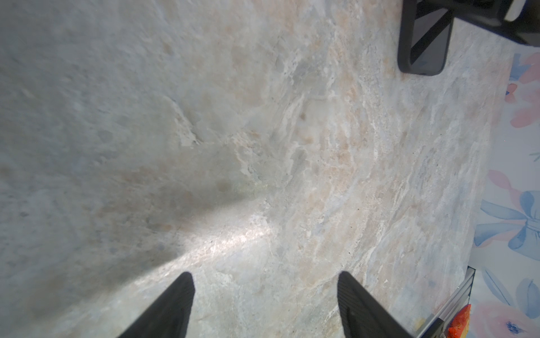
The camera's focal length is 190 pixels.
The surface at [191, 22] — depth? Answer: 3.6 in
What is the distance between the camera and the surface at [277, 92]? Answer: 4.8 in
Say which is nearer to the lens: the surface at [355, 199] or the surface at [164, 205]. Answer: the surface at [164, 205]
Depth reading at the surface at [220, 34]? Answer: 3.9 in
